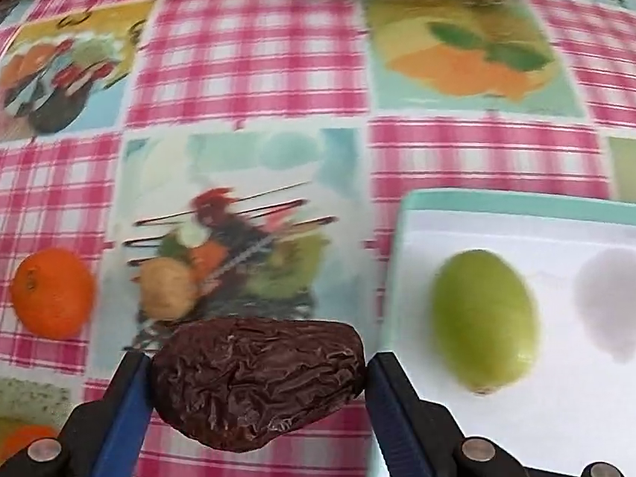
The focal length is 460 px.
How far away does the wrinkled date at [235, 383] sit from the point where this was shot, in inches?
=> About 3.9 inches
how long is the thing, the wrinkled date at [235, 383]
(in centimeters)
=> About 5.1 centimeters
